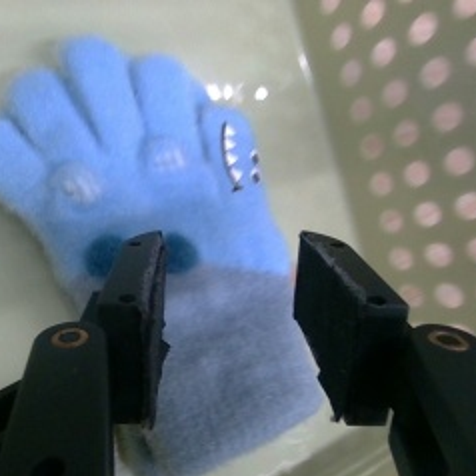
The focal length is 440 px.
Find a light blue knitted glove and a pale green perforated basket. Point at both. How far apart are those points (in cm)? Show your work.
Light blue knitted glove: pixel (151, 189), depth ≈ 13.1 cm
Pale green perforated basket: pixel (451, 151), depth ≈ 14.3 cm
Difference in the image plane ≈ 9.9 cm
Depth difference = 14.3 − 13.1 = 1.2 cm
Distance = √(difference in the image plane² + depth difference²) = √(9.9² + 1.2²) = 10.0 cm
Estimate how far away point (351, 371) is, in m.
0.075
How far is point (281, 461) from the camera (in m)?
0.161
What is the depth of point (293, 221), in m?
0.178
